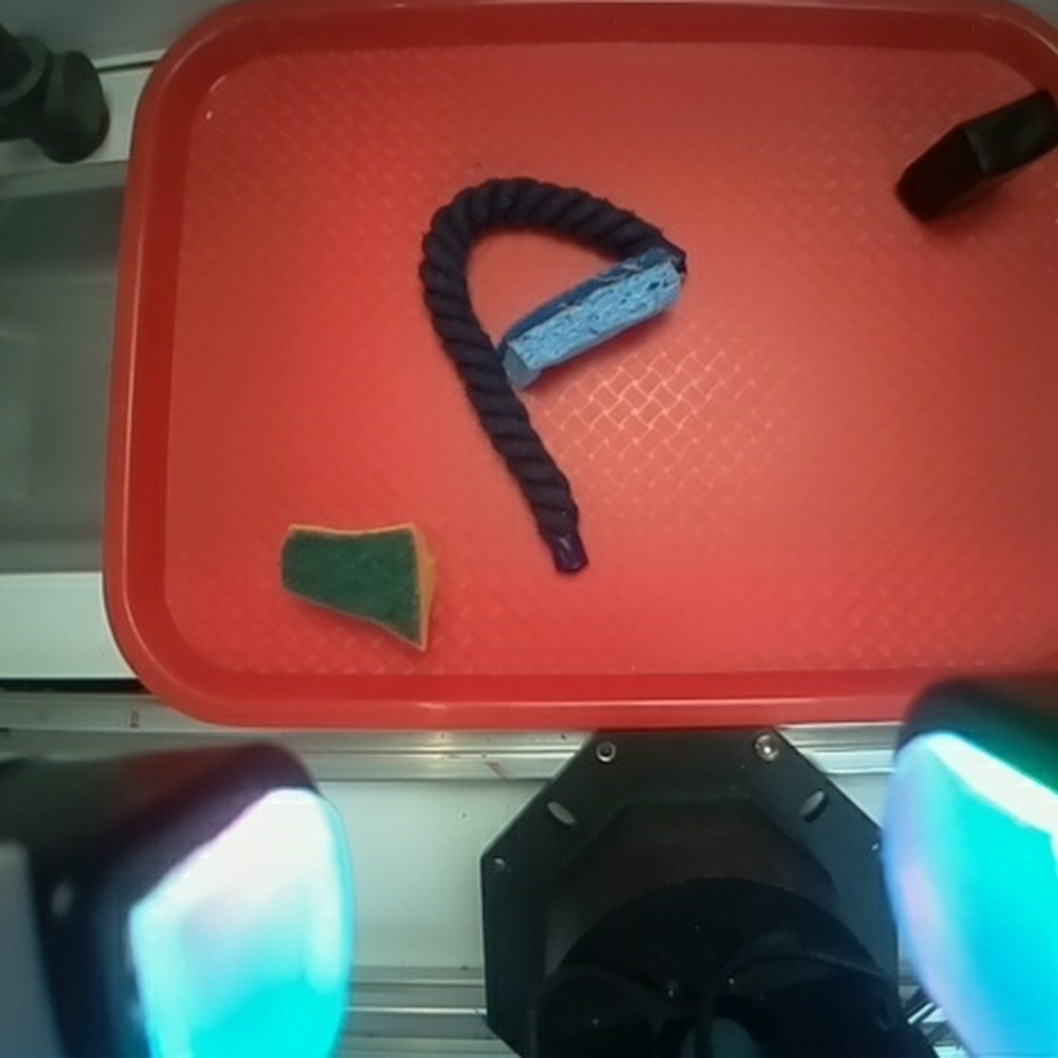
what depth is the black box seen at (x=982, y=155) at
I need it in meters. around 0.259 meters
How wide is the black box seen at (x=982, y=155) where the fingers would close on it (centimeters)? around 2.4 centimeters
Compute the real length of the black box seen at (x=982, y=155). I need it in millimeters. around 64 millimeters
